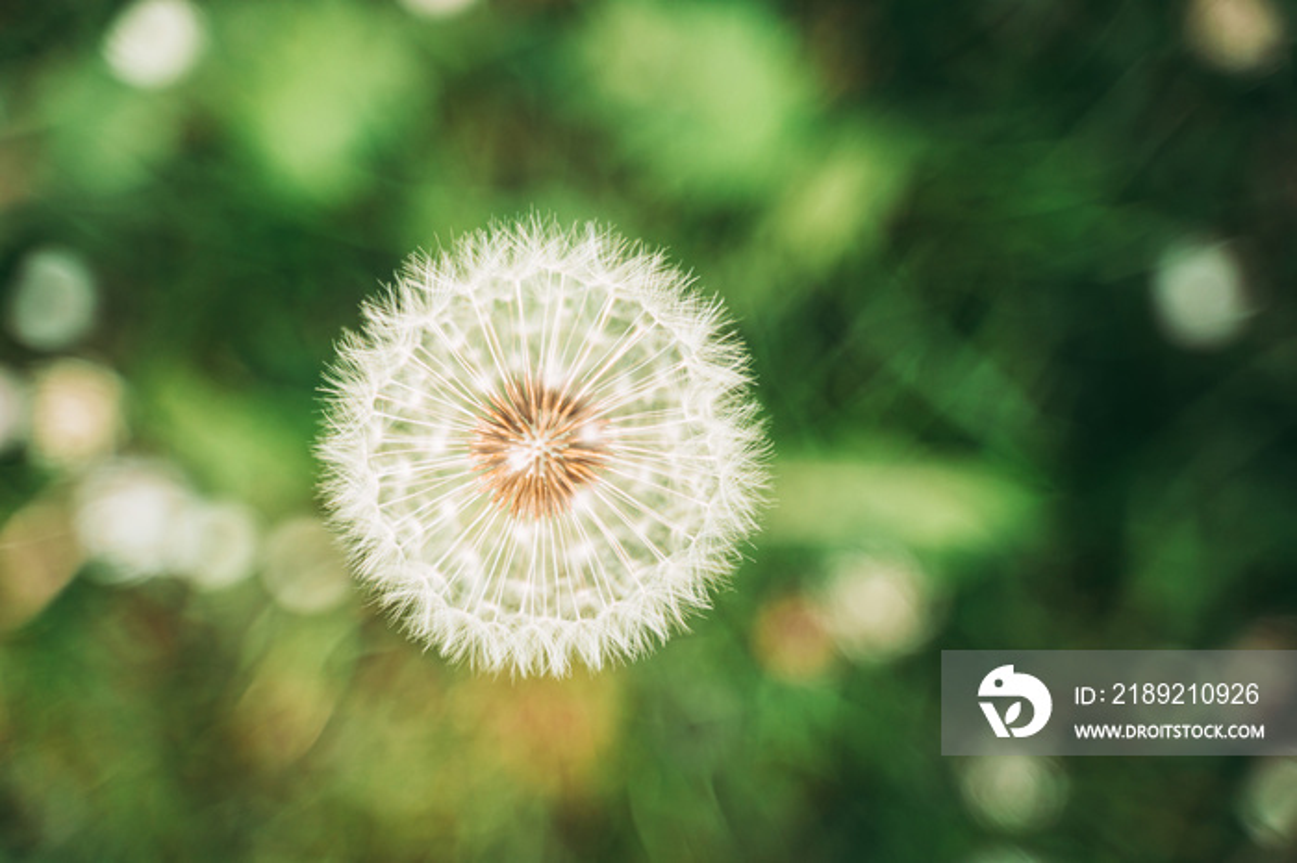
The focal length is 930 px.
(1) Let's figure out how wide the seed head sphere is. [inches]
Solution: 1.8
(2) Before the grasp: does the dandelion center at (536, 449) fit within a 1 inch grip aperture? Write 1 for yes and 0 for no.
Solution: 1
(3) In this picture, how far from the camera is the dandelion center at (536, 449)? [inches]
Solution: 3.5
